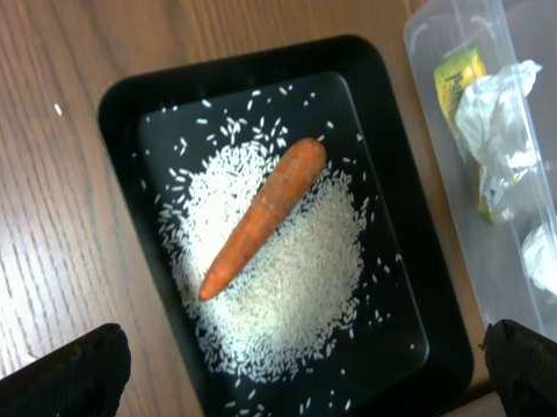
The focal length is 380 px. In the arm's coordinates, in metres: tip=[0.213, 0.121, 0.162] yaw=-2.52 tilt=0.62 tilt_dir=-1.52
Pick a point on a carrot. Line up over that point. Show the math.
Carrot: at (290, 181)
Going straight down, the gripper lands at: (215, 273)
Error right in the picture ≈ 0.046 m
Error up in the picture ≈ 0.061 m
Picture right, in the arm's axes = (cos(yaw), sin(yaw)) = (cos(-2.52), sin(-2.52)) = (-0.813, -0.582)
Picture up, in the arm's axes = (-sin(yaw), cos(yaw)) = (0.582, -0.813)
Move = error right * picture right + error up * picture up = 0.046 * (-0.813, -0.582) + 0.061 * (0.582, -0.813) = (-0.002, -0.076) m
New position = tip + move = (0.213, 0.121) + (-0.002, -0.076) = (0.211, 0.045) m
Length of the move = sqrt((-0.002)^2 + (-0.076)^2) = 0.076 m
Lined up already (within 0.02 m)? 0.076 >= 0.02, so no
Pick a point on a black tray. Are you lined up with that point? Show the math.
Black tray: at (400, 378)
Going straight down, the gripper lands at: (215, 273)
Error right in the picture ≈ 0.149 m
Error up in the picture ≈ -0.089 m
Picture right, in the arm's axes = (cos(yaw), sin(yaw)) = (cos(-2.52), sin(-2.52)) = (-0.813, -0.582)
Picture up, in the arm's axes = (-sin(yaw), cos(yaw)) = (0.582, -0.813)
Move = error right * picture right + error up * picture up = 0.149 * (-0.813, -0.582) + (-0.089) * (0.582, -0.813) = (-0.173, -0.014) m
New position = tip + move = (0.213, 0.121) + (-0.173, -0.014) = (0.040, 0.107) m
Length of the move = sqrt((-0.173)^2 + (-0.014)^2) = 0.174 m
Lined up (within 0.02 m)? 0.174 >= 0.02, so no
